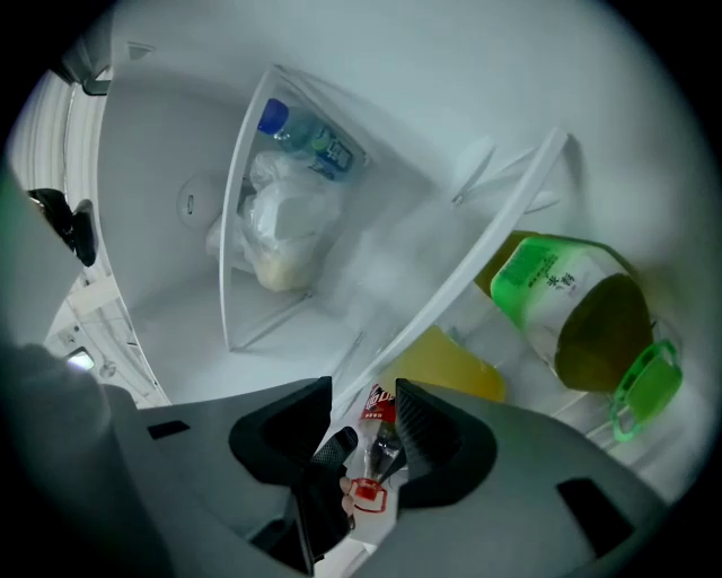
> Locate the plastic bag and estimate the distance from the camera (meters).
276,225, 0.22 metres
